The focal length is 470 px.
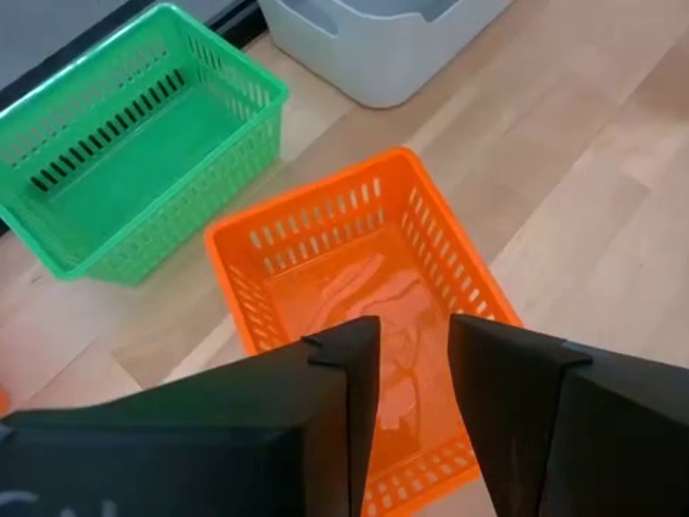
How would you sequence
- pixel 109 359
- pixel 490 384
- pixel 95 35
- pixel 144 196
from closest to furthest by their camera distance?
pixel 490 384 → pixel 109 359 → pixel 144 196 → pixel 95 35

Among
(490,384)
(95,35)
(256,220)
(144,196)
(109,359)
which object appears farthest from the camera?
(95,35)

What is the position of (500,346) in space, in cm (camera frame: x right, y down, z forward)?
(2.7, 1.5, 7.8)

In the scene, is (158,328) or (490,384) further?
(158,328)

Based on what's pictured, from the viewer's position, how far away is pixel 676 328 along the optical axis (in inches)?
9.77

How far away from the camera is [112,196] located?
30.3cm

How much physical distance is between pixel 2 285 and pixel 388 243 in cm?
23.1

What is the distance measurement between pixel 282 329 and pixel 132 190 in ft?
0.454

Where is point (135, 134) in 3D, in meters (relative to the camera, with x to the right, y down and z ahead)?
(-0.141, -0.084, 0.322)

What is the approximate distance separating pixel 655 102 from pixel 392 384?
27.0 centimetres

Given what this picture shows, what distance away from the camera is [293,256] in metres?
0.268

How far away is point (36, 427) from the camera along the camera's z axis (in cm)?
3.7

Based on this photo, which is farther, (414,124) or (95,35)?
(95,35)

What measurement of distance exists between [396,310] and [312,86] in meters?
0.177

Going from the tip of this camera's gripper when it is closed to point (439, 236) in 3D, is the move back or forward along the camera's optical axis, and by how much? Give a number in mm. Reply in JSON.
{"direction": "forward", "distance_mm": 120}

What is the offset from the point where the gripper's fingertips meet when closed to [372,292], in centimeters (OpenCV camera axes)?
(0.1, -0.1, 15.8)

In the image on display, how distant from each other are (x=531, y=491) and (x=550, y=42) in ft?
1.194

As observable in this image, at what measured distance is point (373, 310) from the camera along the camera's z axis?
262mm

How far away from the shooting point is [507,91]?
32.3 cm

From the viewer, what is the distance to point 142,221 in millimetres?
232

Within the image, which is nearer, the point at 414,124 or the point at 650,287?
the point at 650,287

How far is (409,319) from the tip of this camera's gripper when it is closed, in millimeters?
152

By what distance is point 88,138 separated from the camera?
0.302m

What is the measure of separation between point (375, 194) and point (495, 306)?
9.0cm

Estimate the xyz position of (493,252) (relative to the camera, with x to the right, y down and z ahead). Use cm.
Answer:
(8.9, -0.4, 27.3)

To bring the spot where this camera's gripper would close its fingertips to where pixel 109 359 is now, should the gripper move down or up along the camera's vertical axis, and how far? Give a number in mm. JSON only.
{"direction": "down", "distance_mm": 36}

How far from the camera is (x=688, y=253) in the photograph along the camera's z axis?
266 millimetres
